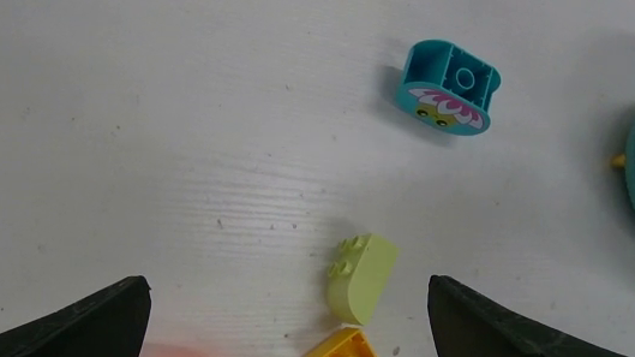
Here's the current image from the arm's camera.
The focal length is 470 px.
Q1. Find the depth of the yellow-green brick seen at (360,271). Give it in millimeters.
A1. 251

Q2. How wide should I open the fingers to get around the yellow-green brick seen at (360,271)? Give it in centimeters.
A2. 3.2

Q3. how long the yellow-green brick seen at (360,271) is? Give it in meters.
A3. 0.050

